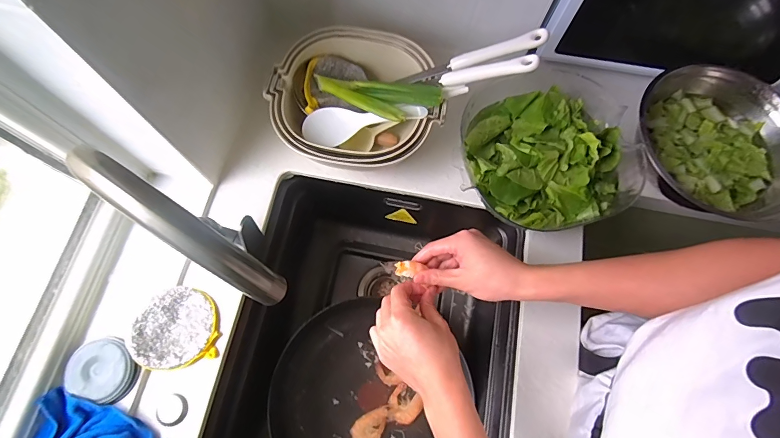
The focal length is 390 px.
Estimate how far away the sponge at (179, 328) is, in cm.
50.4
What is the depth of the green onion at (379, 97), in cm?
53.1
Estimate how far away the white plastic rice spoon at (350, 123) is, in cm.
54.0
